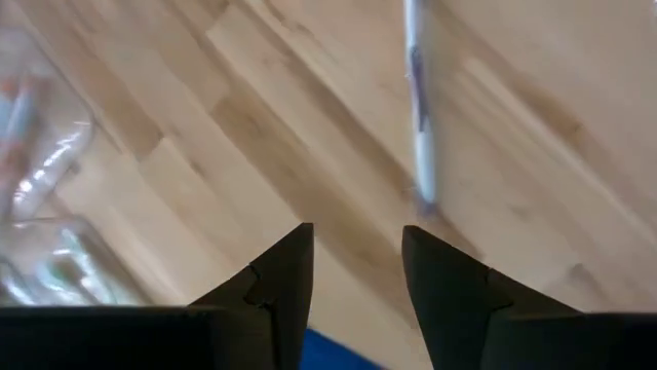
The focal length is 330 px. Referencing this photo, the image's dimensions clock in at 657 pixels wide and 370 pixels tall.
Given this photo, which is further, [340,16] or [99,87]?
[99,87]

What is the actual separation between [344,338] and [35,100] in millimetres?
373

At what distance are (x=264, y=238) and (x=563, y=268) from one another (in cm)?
22.4

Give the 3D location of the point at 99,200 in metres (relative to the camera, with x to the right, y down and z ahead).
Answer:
(-0.225, 0.012, 0.319)

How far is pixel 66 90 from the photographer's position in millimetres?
318

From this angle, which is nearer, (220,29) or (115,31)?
(220,29)

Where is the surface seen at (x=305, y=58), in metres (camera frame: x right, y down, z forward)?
(-0.020, -0.102, 0.261)

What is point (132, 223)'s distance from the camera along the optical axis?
0.31m

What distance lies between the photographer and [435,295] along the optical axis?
0.08 meters

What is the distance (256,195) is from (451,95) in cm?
17.1

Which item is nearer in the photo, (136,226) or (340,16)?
(340,16)

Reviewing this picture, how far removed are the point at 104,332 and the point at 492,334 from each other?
0.06 meters

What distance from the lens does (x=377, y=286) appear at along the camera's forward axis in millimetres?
261

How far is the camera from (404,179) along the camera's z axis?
0.819ft

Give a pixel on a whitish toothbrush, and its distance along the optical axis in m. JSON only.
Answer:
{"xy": [416, 114], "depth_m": 0.244}

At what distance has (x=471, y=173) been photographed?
0.24 m

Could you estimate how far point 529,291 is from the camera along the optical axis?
0.06 meters

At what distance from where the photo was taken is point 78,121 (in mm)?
317
